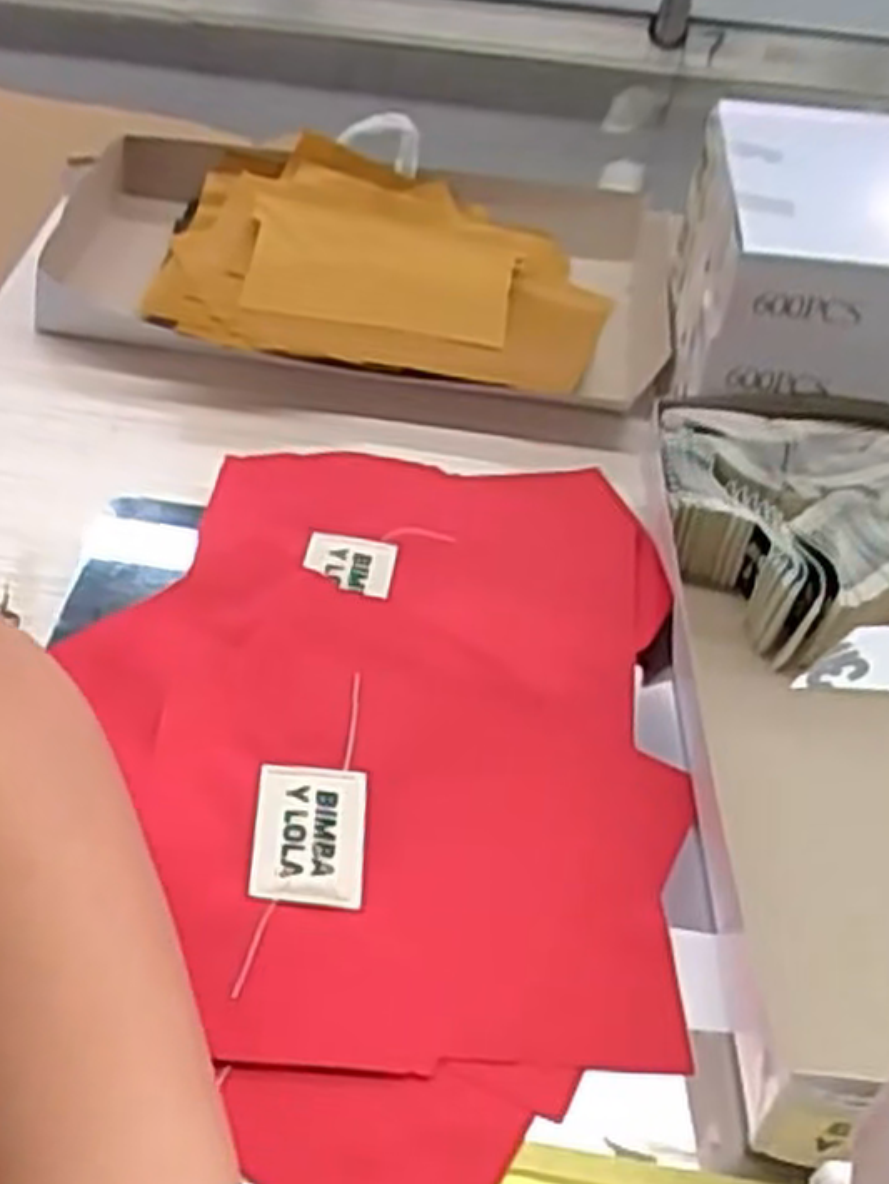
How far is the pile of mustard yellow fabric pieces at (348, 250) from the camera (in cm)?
67.3
